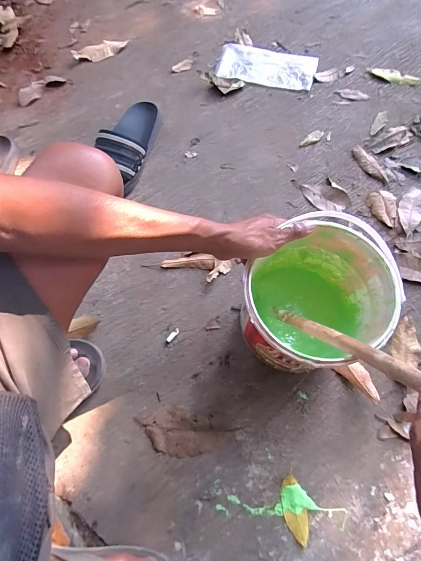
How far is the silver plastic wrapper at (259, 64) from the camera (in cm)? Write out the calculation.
Endpoints: (218, 60), (314, 76)
True size: about 24.0 cm
Size in the image = sqrt((314 - 218)^2 + (76 - 60)^2) = 97 px
Focal length: about 320 px
Depth = focal length * true size / size in the image = 320 * 24.0 / 97 = 79.2 cm
